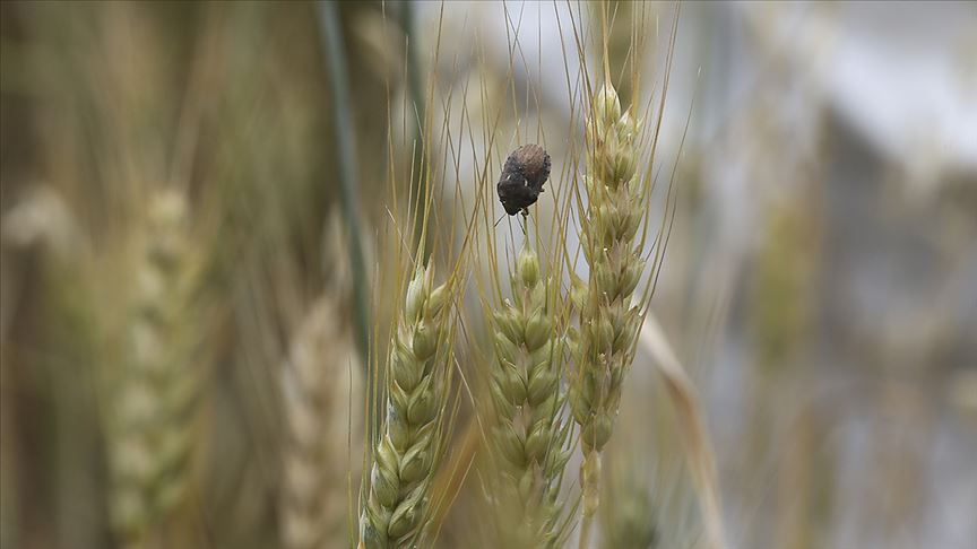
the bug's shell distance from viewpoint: 23 cm
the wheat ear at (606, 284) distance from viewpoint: 22 cm
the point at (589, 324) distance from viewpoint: 22 cm
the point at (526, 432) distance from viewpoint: 22 cm
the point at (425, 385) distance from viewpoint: 21 cm
